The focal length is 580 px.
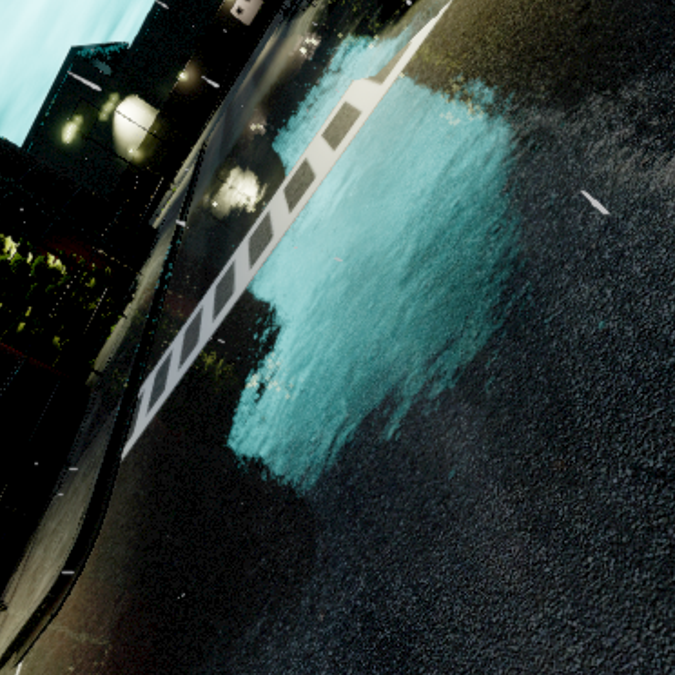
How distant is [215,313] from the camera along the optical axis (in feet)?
39.7

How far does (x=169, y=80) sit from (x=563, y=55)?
207 feet

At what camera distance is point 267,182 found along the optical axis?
14.6 metres

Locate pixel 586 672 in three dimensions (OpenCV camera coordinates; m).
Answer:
(1.03, 1.41, 2.73)

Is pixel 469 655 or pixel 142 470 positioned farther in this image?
pixel 142 470

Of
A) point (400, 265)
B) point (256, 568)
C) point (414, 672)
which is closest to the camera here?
point (414, 672)

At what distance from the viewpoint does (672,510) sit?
2768mm

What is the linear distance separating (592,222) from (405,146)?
4081 millimetres

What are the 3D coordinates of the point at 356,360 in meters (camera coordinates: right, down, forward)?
(0.15, 0.20, 5.82)

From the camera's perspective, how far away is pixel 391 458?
4.58m

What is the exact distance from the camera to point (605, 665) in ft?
8.81

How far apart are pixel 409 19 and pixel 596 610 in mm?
10320

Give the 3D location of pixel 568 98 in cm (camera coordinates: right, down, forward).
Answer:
(190, -202, 502)

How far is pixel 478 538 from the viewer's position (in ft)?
11.6

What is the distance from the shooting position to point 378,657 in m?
3.71

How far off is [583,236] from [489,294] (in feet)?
2.60

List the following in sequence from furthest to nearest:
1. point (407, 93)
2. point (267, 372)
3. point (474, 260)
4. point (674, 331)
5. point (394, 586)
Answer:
point (407, 93)
point (267, 372)
point (474, 260)
point (394, 586)
point (674, 331)

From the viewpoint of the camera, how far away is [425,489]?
4.10 m

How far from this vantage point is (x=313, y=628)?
14.2ft

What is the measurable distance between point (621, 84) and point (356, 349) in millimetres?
3130

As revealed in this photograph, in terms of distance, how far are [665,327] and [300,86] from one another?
684 inches

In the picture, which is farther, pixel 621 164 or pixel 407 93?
pixel 407 93
